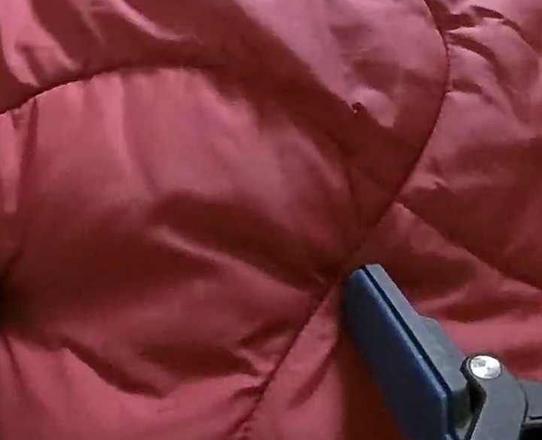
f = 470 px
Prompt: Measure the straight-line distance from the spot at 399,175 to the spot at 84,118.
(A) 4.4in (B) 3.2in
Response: B

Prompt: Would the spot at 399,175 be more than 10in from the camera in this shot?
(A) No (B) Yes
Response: A

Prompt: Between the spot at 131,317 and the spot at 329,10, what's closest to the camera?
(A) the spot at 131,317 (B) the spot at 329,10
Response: A

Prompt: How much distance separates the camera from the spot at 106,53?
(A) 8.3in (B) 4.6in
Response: B

